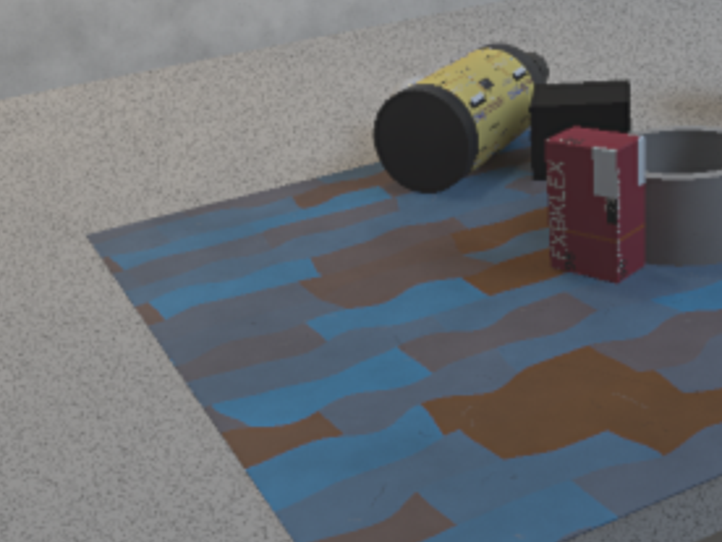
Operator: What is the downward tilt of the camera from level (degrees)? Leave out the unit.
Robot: 23
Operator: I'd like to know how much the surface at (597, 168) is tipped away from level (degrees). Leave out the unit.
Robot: 90
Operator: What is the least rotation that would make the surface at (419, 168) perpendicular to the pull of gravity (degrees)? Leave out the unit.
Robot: 90
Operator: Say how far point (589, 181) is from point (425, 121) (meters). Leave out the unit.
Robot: 0.17
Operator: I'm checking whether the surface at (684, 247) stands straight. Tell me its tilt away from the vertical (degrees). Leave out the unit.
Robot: 0
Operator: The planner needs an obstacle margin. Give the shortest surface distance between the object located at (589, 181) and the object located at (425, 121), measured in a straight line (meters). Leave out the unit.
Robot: 0.11
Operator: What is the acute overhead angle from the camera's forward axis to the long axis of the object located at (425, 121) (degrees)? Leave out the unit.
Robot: 34
